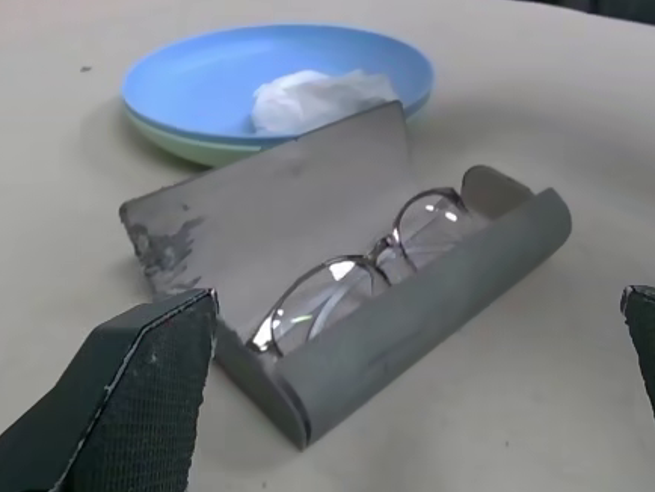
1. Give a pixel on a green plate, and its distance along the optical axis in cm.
(174,145), 32.3 cm
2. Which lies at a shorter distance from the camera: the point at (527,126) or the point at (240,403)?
point at (240,403)
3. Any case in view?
yes
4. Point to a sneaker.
not in this picture
